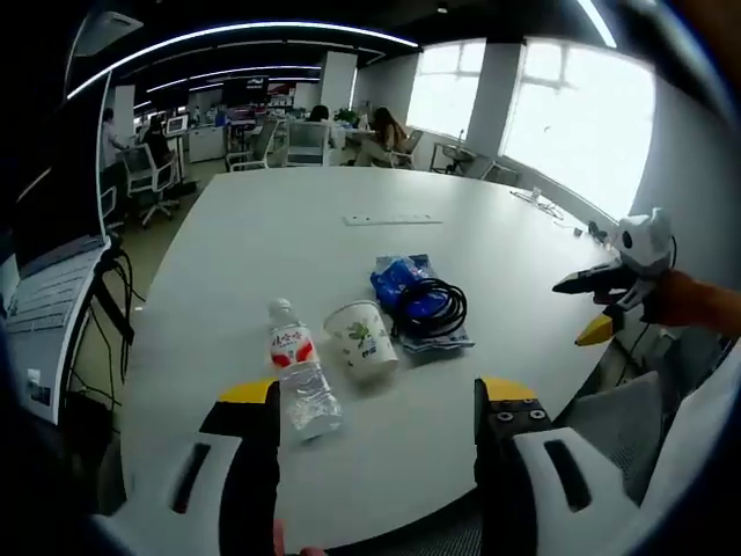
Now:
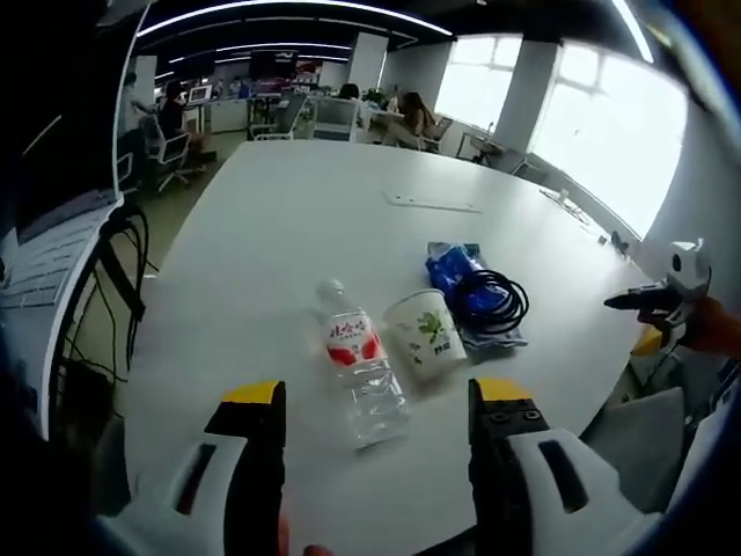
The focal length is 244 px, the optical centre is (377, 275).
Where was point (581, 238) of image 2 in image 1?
[554, 233]
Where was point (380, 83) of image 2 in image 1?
[352, 101]
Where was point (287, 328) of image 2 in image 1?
[248, 342]
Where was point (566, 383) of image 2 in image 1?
[524, 380]
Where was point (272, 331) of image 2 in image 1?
[236, 346]
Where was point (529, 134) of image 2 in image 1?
[499, 137]
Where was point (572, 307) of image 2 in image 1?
[535, 303]
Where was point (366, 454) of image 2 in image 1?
[311, 446]
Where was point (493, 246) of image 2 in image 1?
[449, 253]
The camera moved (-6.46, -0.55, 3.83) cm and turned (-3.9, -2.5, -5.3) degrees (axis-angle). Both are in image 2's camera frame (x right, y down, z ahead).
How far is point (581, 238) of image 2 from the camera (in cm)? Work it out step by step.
Match in image 1: (554, 233)
Lens distortion: too large to triangulate
Estimated depth ≈ 80.8 cm
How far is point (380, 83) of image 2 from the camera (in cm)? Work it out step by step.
Match in image 1: (352, 101)
Lens distortion: too large to triangulate
Estimated depth ≈ 456.9 cm
